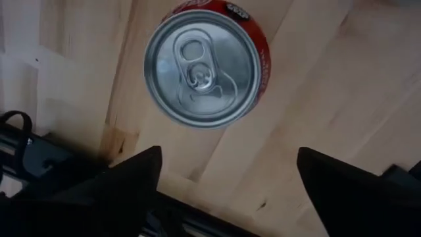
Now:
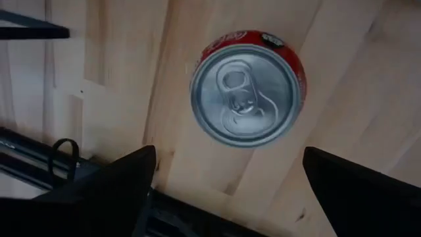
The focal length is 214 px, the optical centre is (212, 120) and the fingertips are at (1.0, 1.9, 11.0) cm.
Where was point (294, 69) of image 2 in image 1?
[257, 46]
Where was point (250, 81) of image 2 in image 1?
[209, 54]
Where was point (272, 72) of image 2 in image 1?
[234, 46]
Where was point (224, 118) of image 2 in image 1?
[180, 93]
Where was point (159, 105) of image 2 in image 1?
[125, 81]
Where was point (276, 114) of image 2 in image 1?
[236, 93]
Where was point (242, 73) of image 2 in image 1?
[202, 44]
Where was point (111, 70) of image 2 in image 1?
[72, 38]
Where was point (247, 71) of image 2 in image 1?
[206, 42]
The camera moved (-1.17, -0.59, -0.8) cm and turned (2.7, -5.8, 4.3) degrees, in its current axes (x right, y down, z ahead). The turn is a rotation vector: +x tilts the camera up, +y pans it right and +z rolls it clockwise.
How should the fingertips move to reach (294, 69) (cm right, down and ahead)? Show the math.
In image 1: (257, 46)
Lens distortion: small
Without the rotation = (257, 46) rotated by (-2.7, 5.8, -4.3) degrees = (274, 51)
Disparity in x = 274 - 294 = -20 px
Pixels from centre = 274 - 212 = 62 px
Depth = (focal length * move right - pixels from centre * move ahead) / disparity = (214 * (-1.17) - 62 * (-0.8)) / (-20) = (-250.38 - (-49.6)) / (-20) = -200.78 / (-20) = 10.0 cm
Right of the camera = (x - centre x) * depth / focal length = (294 - 212) * 10.0 / 214 = 3.8 cm
Down from the camera = (y - centre y) * depth / focal length = (69 - 120) * 10.0 / 214 = -2.4 cm
From the fingertips = (right, down, depth) - fingertips = (3.8, -2.4, 10.0) - (1.0, 1.9, 11.0) = (2.8, -4.3, -1.0) cm
Would closing now pinch that exact spot? no
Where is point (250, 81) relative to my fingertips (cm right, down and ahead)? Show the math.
In image 1: (209, 54)
Lens distortion: small
Without the rotation = (209, 54) rotated by (-2.7, 5.8, -4.3) degrees = (226, 64)
Disparity in x = 226 - 250 = -24 px
Pixels from centre = 226 - 212 = 14 px
Depth = (focal length * move right - pixels from centre * move ahead) / disparity = (214 * (-1.17) - 14 * (-0.8)) / (-24) = (-250.38 - (-11.2)) / (-24) = -239.18 / (-24) = 10.0 cm
Right of the camera = (x - centre x) * depth / focal length = (250 - 212) * 10.0 / 214 = 1.8 cm
Down from the camera = (y - centre y) * depth / focal length = (81 - 120) * 10.0 / 214 = -1.8 cm
From the fingertips = (right, down, depth) - fingertips = (1.8, -1.8, 10.0) - (1.0, 1.9, 11.0) = (0.8, -3.7, -1.0) cm
Would closing now pinch that exact spot? no
